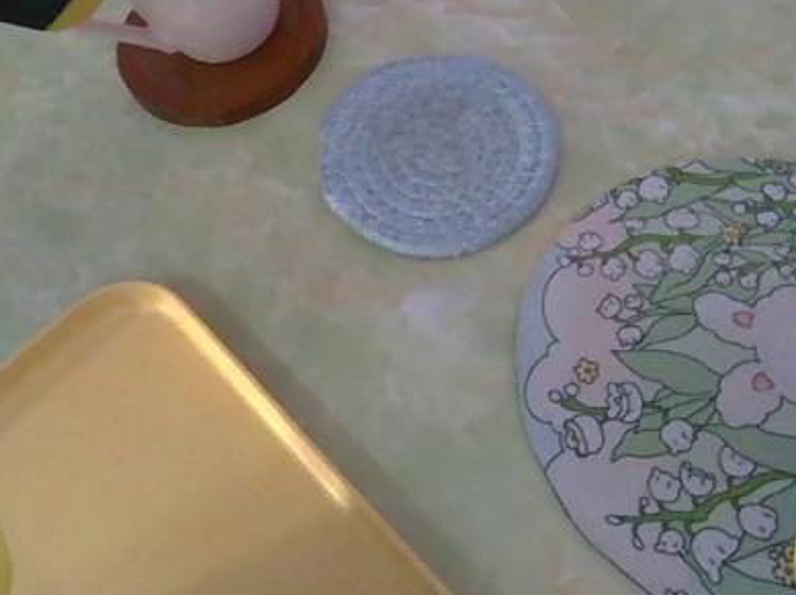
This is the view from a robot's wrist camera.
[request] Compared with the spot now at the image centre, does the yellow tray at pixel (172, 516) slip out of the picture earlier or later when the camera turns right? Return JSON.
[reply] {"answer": "earlier"}
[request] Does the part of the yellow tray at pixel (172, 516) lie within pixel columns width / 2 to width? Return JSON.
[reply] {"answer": "no"}
